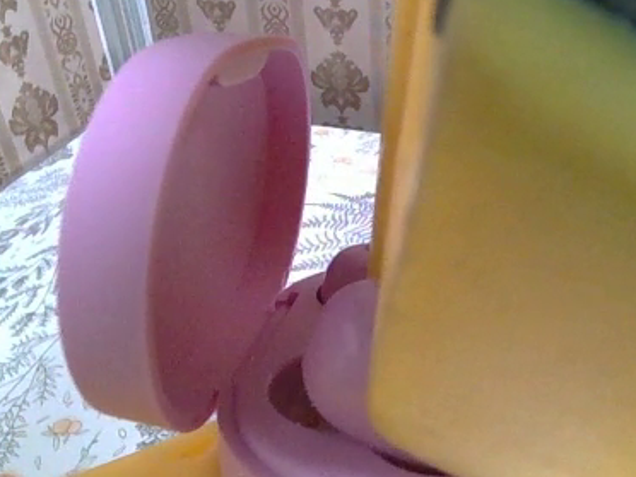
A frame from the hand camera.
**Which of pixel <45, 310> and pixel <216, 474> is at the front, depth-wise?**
pixel <216, 474>

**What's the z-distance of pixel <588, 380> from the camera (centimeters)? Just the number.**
3

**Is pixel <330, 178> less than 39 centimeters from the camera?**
no

